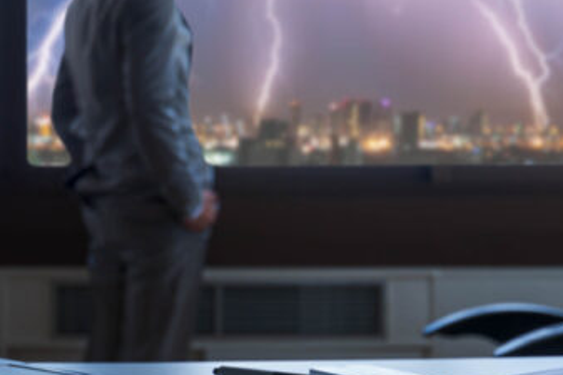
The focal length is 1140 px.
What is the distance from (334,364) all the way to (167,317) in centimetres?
145

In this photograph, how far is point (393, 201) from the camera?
128 inches

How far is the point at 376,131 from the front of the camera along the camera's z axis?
3268mm

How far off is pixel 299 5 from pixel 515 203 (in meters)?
0.82

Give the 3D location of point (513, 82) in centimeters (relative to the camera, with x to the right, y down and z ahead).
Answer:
(65, -30, 327)

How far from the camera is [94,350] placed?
2.64m

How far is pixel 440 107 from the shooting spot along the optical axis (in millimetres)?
3271

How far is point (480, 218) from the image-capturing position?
326cm

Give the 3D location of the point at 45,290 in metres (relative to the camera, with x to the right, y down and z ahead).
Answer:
(-0.64, 0.28, 3.09)

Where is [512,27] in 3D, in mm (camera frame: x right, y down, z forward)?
(646, -450, 3250)

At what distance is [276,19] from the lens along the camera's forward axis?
3.22m

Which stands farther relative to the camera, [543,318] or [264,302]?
[264,302]

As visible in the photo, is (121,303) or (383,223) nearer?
(121,303)

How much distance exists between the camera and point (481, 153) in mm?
3308

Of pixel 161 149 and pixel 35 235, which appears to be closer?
pixel 161 149

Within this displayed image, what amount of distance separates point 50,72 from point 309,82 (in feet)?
2.42

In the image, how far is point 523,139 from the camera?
3.31 meters

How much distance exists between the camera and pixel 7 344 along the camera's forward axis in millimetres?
3073

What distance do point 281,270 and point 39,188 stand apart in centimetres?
71

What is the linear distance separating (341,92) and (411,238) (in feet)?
1.48

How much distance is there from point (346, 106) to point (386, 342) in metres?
0.66
